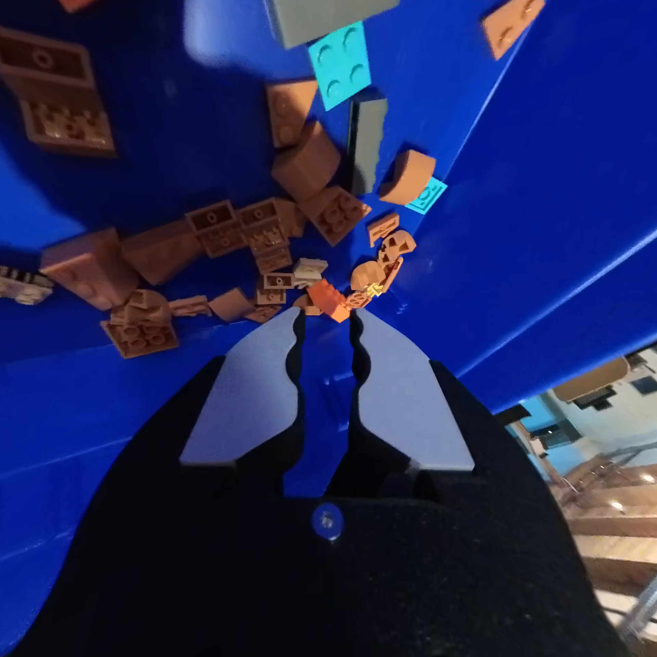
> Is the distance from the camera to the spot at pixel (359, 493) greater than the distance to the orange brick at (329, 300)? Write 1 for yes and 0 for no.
0
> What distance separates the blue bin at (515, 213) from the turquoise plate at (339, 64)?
3.3 in
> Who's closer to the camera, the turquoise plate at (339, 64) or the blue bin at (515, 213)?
The turquoise plate
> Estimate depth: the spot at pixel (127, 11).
2.3 in
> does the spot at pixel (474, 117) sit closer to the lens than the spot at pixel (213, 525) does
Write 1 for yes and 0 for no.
0
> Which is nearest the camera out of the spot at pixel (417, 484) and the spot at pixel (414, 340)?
The spot at pixel (417, 484)
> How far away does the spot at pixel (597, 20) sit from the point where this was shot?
3.2 in
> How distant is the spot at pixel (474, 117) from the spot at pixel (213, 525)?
6.3 in
